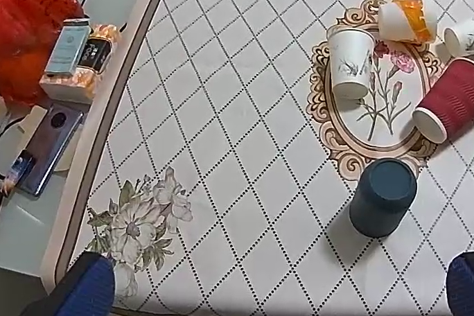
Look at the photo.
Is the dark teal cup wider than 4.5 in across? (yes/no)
no
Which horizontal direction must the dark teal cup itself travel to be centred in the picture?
left
